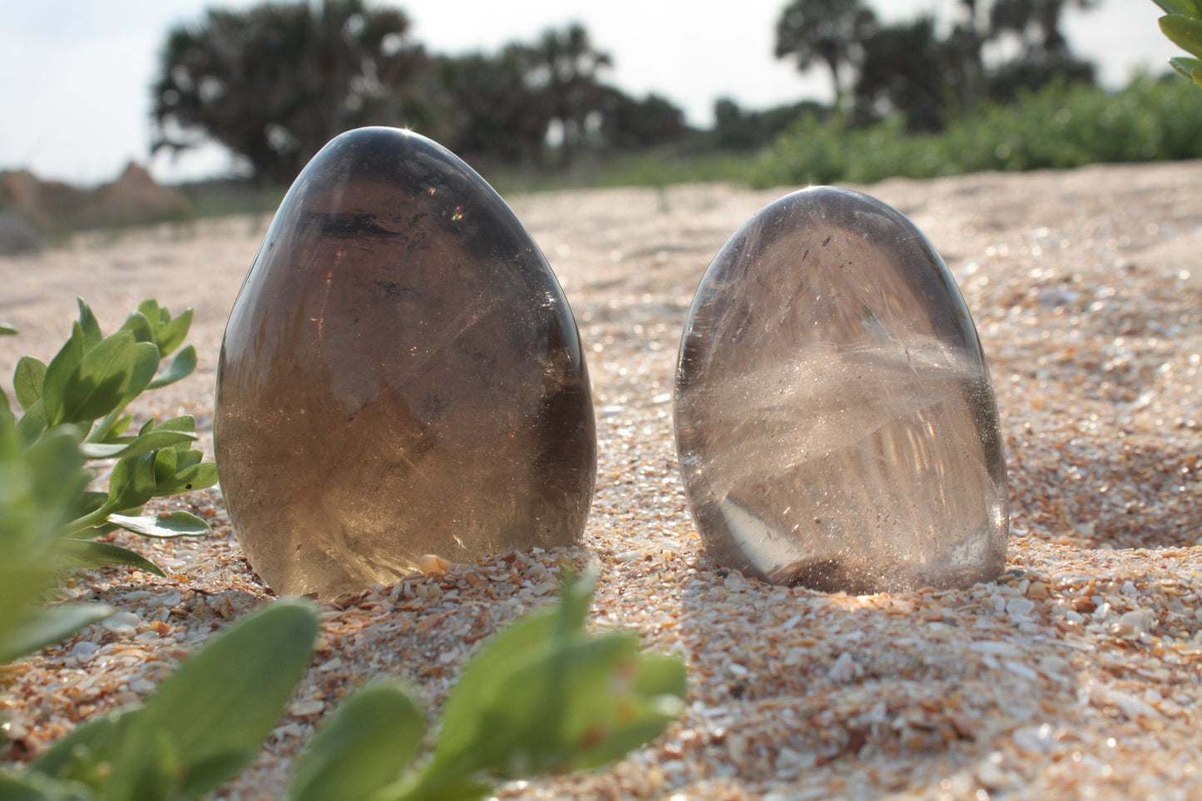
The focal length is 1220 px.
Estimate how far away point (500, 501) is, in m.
0.289
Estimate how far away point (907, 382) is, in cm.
27.7
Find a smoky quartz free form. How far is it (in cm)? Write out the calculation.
Position in the image: (399, 377)
Endpoints: (392, 579), (403, 131)
Apparent span = √((403 - 392)² + (579 - 131)²) = 448 px
Real span ≈ 10.4 cm
Depth = focal length · real span / apparent span = 1220 · 10.4 / 448 = 28.3 cm
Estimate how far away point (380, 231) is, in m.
0.280
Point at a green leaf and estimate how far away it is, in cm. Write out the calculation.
Position in the image: (554, 698)
Endpoints: (439, 739), (672, 660)
Apparent span = √((672 - 439)² + (739 - 660)²) = 246 px
Real span ≈ 3.0 cm
Depth = focal length · real span / apparent span = 1220 · 3.0 / 246 = 14.9 cm
